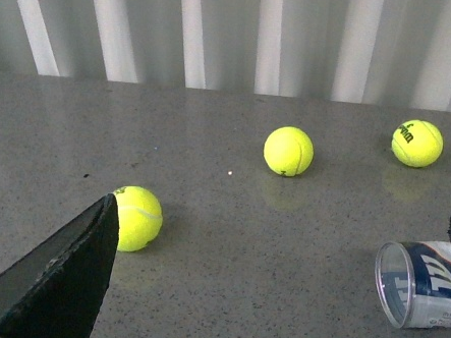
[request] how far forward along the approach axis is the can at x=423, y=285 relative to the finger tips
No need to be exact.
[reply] approximately 15 cm
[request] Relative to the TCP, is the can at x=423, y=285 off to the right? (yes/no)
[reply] yes
